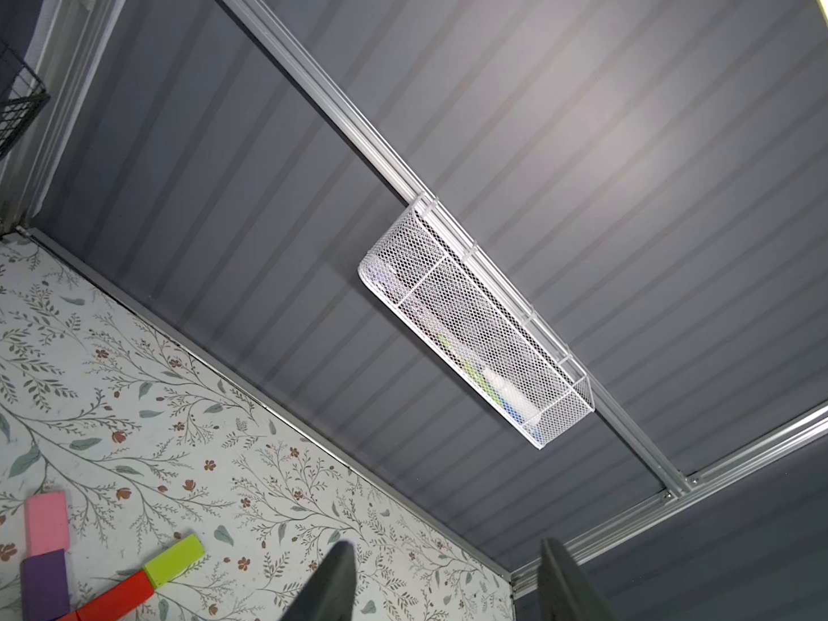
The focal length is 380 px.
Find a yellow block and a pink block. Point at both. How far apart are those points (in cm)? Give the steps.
Yellow block: at (184, 553), depth ≈ 46.9 cm
Pink block: at (44, 508), depth ≈ 40.1 cm
Offset in the image plane ≈ 12.9 cm
Depth offset = 46.9 - 40.1 = 6.8 cm
Straight-line distance = √(offset in the image plane² + depth offset²) = √(12.9² + 6.8²) = 14.6 cm
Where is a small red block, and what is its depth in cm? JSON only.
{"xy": [128, 595], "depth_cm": 40.9}
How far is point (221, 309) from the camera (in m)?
0.67
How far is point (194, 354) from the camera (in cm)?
66.1
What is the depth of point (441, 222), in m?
0.56
